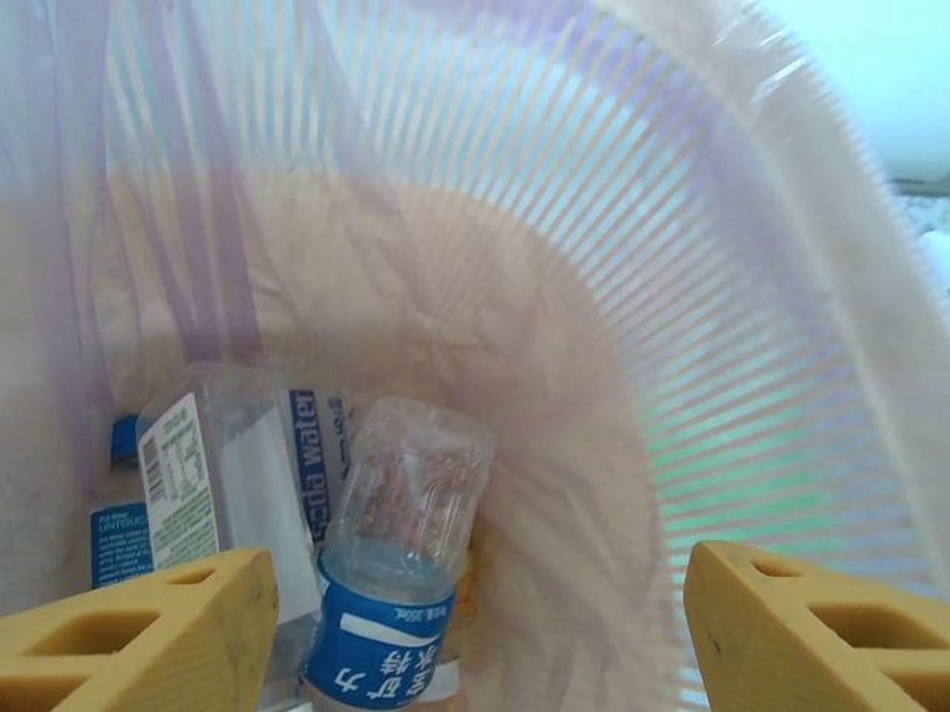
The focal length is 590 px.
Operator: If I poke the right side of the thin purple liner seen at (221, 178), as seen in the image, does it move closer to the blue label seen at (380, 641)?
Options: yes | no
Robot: no
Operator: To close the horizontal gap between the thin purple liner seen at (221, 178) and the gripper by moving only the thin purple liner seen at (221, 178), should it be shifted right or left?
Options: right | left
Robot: right
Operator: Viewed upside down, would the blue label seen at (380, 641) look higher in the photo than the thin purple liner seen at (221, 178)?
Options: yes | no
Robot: yes
